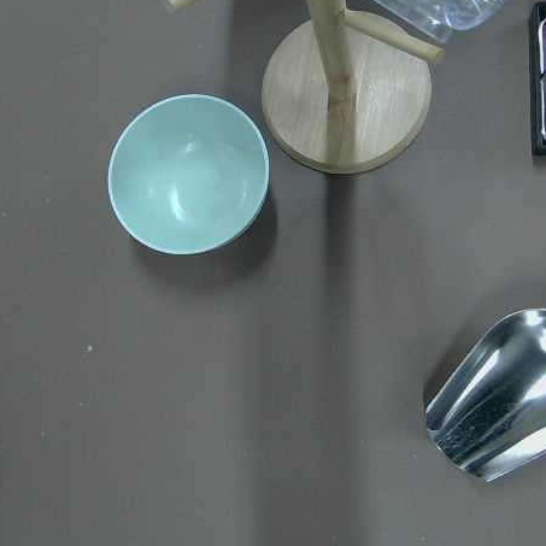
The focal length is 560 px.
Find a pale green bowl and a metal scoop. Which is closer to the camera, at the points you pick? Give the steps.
Pale green bowl: at (188, 160), depth ~ 50.0 cm
Metal scoop: at (534, 383), depth ~ 42.7 cm
Depths: 42.7 < 50.0
Answer: metal scoop
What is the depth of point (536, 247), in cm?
46.2
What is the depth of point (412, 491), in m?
0.446
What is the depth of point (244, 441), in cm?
46.8
